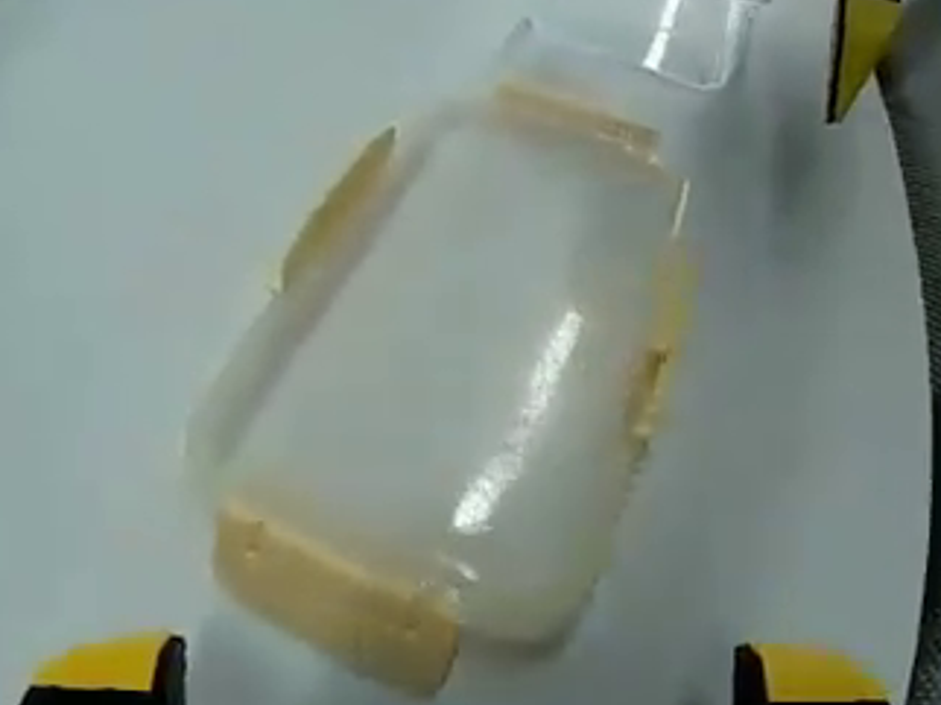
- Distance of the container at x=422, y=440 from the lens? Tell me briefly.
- I'd say 16.4 centimeters.
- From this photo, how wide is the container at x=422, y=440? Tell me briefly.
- Approximately 11.8 centimeters.
